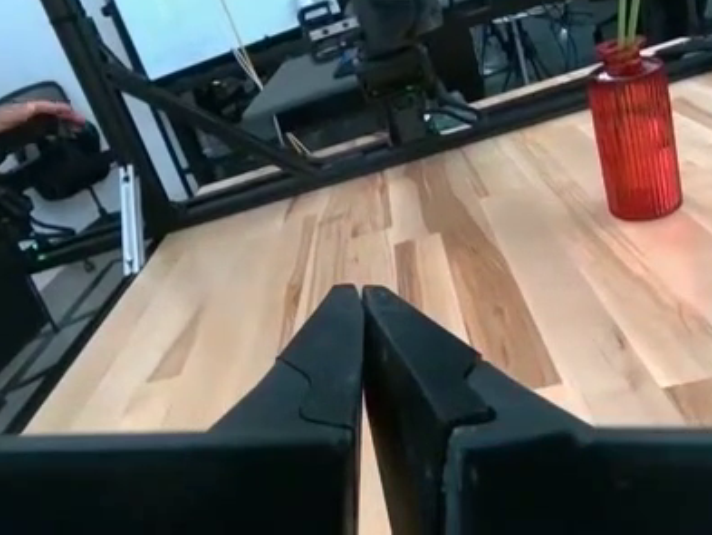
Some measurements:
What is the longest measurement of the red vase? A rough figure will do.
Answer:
130 mm
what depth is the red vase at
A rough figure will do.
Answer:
421 mm
